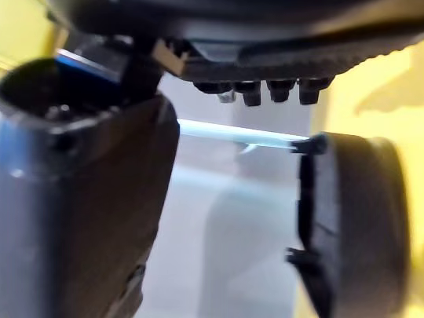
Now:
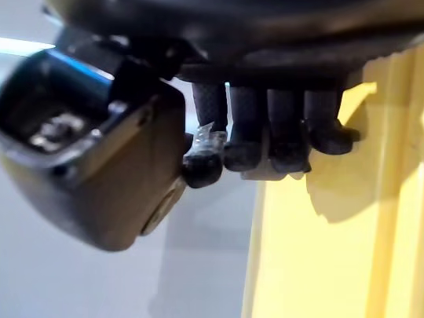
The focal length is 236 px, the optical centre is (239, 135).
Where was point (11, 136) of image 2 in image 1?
on the gripper
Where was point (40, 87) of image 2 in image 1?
on the gripper
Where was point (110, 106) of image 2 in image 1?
moved
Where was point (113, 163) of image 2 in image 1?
on the gripper
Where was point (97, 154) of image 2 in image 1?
on the gripper
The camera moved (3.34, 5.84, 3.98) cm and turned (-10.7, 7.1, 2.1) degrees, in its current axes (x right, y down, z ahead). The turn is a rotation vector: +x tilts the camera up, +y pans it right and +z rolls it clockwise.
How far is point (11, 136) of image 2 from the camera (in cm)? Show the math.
Match in image 1: it moves with the camera, so can't triangulate
Depth ≈ 4.7 cm
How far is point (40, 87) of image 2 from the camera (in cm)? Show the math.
Match in image 1: it moves with the camera, so can't triangulate
Depth ≈ 5.2 cm
